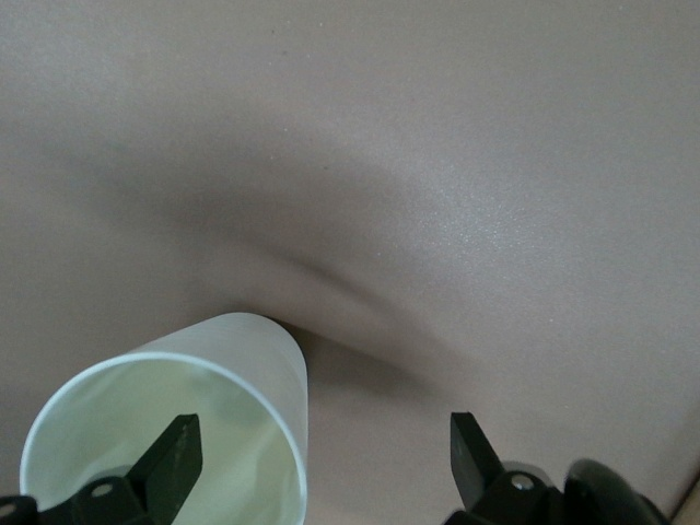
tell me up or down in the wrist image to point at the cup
up
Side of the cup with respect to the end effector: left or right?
left
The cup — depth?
4.3 inches
